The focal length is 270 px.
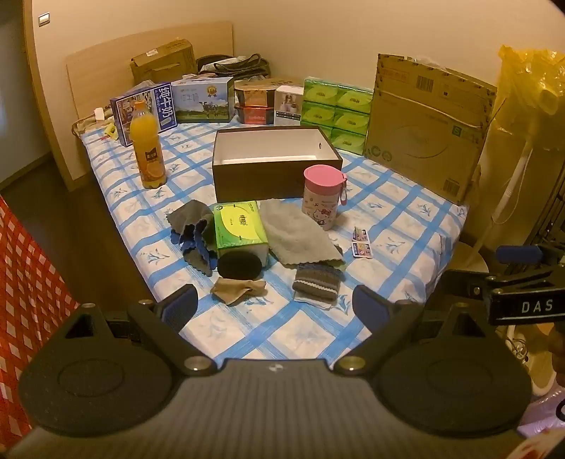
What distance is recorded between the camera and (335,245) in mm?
574

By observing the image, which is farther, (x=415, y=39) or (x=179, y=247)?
(x=415, y=39)

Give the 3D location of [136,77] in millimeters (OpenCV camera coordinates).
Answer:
(-939, -985, 1405)

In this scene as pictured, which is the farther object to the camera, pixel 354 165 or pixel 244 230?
pixel 354 165

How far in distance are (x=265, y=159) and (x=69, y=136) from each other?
1.56 m

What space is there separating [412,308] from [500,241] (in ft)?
4.90

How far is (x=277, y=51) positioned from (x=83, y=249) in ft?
5.97

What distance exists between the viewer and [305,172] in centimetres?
58.9

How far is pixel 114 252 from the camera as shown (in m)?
1.21

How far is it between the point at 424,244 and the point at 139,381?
689mm

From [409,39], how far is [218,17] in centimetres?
152.1

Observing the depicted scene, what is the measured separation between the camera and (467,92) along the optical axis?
0.52 meters

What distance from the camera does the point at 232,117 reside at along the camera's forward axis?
47.63 inches

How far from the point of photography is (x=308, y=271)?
50.8 centimetres

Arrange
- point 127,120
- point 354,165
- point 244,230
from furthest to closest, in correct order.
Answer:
point 127,120 > point 354,165 > point 244,230

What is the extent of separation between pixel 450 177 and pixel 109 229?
5.465 ft

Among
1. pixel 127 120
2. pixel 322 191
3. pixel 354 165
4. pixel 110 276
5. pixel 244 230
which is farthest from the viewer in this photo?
pixel 110 276

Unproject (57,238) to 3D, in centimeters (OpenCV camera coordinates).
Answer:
(-140.0, 10.1, 125.9)

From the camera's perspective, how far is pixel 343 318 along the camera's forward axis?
45.9cm

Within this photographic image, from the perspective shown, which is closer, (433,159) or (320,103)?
(433,159)

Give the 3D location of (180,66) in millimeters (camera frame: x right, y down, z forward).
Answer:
(-637, -1047, 1456)

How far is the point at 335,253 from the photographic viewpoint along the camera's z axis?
51.6 centimetres

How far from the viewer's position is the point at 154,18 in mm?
1309
